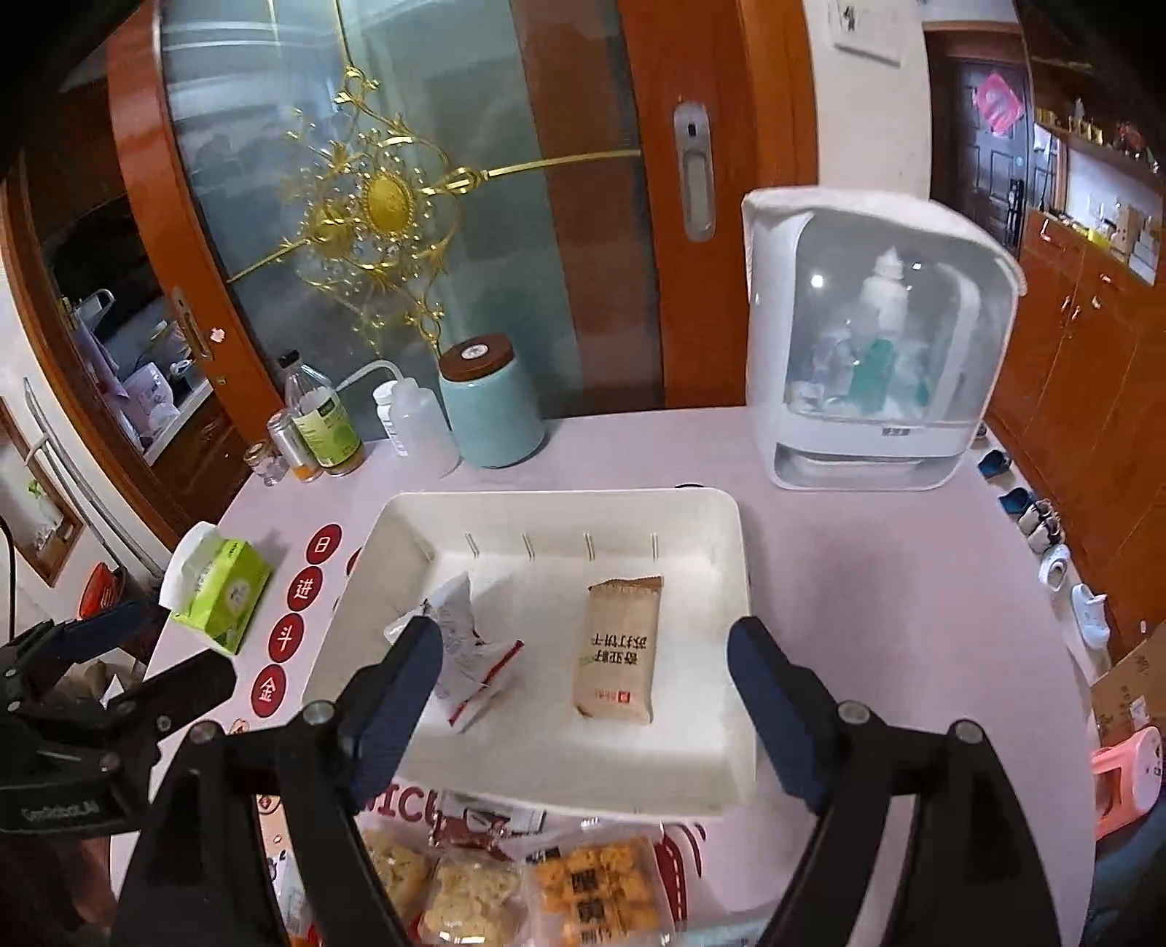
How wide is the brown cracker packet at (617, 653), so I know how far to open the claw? The brown cracker packet at (617, 653) has a width of 5.9 cm.
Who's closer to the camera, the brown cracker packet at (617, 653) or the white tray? Out of the brown cracker packet at (617, 653) and the white tray, closest to the camera is the brown cracker packet.
